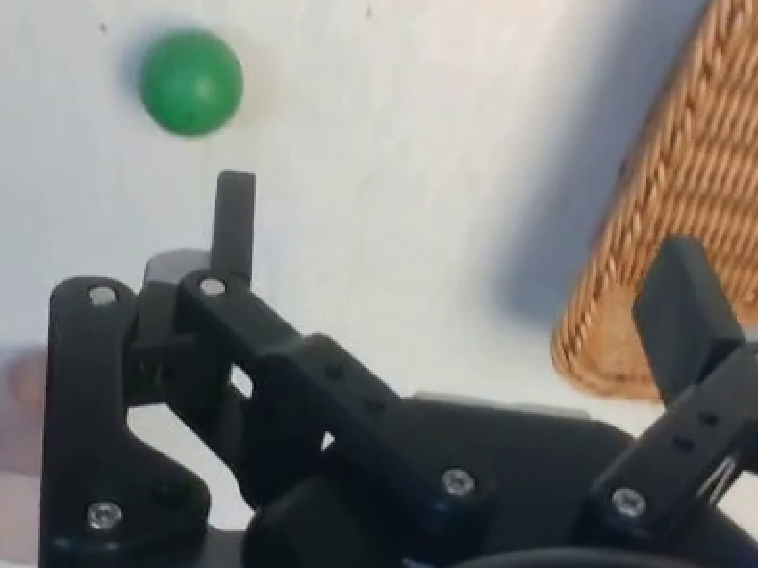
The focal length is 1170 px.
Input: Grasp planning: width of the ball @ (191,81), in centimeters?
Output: It's about 4.4 cm across.
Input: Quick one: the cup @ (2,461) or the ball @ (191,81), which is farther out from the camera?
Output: The cup.
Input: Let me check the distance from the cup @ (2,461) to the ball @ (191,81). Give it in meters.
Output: Around 0.199 m, point to point.
